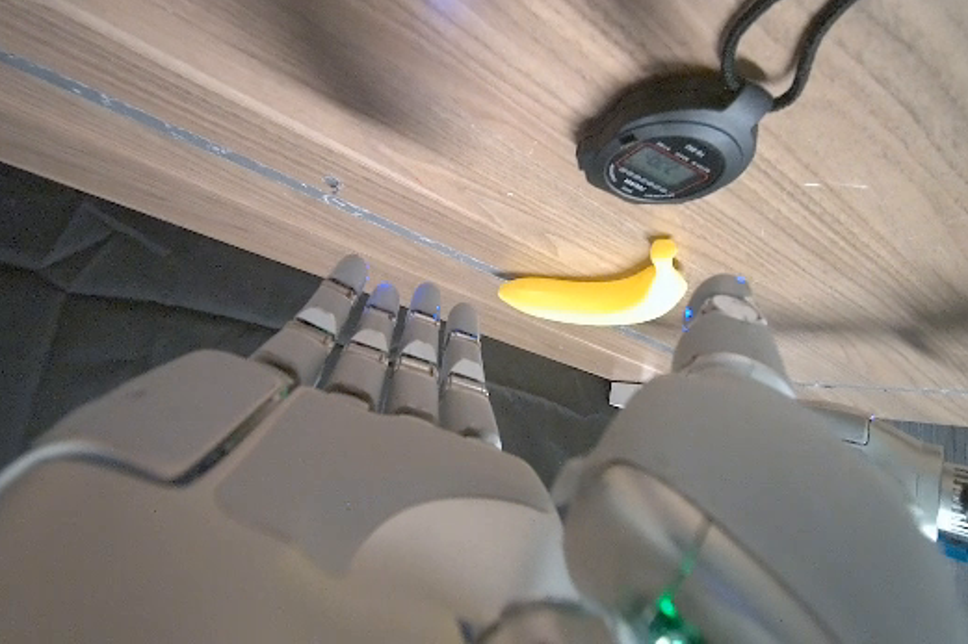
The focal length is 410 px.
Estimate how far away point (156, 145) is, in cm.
30.2
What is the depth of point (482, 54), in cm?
16.5
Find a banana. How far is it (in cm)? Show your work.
Position in the image: (632, 299)
Edge pixels: (529, 314), (680, 272)
Size in the image = sqrt((680 - 529)^2 + (314 - 272)^2) = 157 px
True size ≈ 12.9 cm
Depth = focal length * true size / size in the image = 410 * 12.9 / 157 = 33.7 cm
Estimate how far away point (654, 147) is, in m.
0.166
